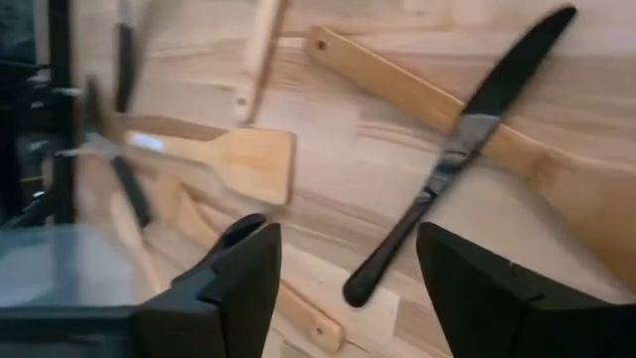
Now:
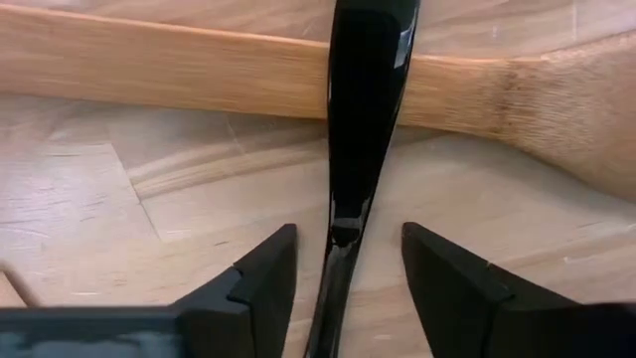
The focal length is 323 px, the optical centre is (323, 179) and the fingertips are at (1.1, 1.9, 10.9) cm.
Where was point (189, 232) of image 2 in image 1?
[367, 158]
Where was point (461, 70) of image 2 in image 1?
[523, 141]
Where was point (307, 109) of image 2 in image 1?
[442, 128]
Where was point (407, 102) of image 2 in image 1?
[489, 145]
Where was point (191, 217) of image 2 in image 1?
[372, 152]
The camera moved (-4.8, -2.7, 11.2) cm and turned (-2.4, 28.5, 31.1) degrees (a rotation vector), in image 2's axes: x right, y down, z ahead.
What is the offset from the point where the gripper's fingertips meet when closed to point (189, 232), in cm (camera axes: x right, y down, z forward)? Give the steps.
In image 1: (367, 158)
Lens distortion: small
With the camera's turn undone = (367, 158) rotated by (2.4, -28.5, -31.1) degrees = (186, 167)
Shift in y = 167 - 232 = -65 px
Pixels from centre = 167 - 179 = -12 px
Depth = (focal length · move down - pixels from centre · move ahead) / shift = (323 · (-2.7) - (-12) · 11.2) / (-65) = (-872.1 - (-134.4)) / (-65) = -737.7 / (-65) = 11.3 cm
Right of the camera = (x - centre x) · depth / focal length = (189 - 323) · 11.3 / 323 = -4.7 cm
Down from the camera = (y - centre y) · depth / focal length = (232 - 179) · 11.3 / 323 = 1.9 cm
Offset = (right, down, depth) - fingertips = (-4.7, 1.9, 11.3) - (1.1, 1.9, 10.9) = (-5.8, 0.0, 0.4) cm
Between the fingers? no
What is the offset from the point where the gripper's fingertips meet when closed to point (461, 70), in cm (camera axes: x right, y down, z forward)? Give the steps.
In image 1: (523, 141)
Lens distortion: small
With the camera's turn undone = (523, 141) rotated by (2.4, -28.5, -31.1) degrees = (305, 87)
Shift in x = 305 - 461 = -156 px
Pixels from centre = 305 - 323 = -18 px
Depth = (focal length · move right - pixels from centre · move ahead) / shift = (323 · (-4.8) - (-18) · 11.2) / (-156) = (-1550.4 - (-201.6)) / (-156) = -1348.8 / (-156) = 8.6 cm
Right of the camera = (x - centre x) · depth / focal length = (461 - 323) · 8.6 / 323 = 3.7 cm
Down from the camera = (y - centre y) · depth / focal length = (70 - 179) · 8.6 / 323 = -2.9 cm
Offset = (right, down, depth) - fingertips = (3.7, -2.9, 8.6) - (1.1, 1.9, 10.9) = (2.6, -4.8, -2.3) cm
Between the fingers? no
